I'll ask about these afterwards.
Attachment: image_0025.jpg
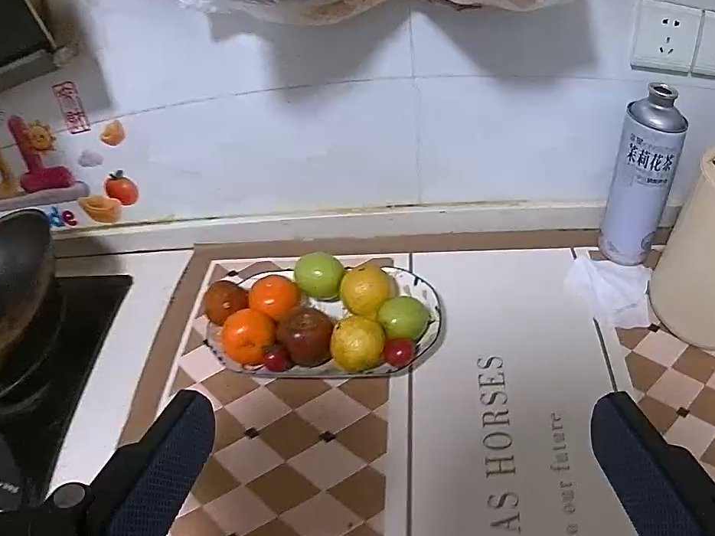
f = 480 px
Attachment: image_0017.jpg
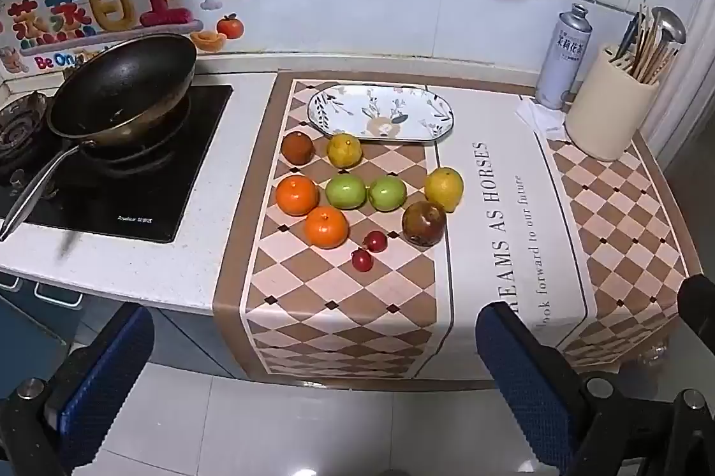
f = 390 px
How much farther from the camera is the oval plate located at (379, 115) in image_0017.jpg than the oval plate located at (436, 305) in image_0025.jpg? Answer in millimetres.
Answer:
202 millimetres
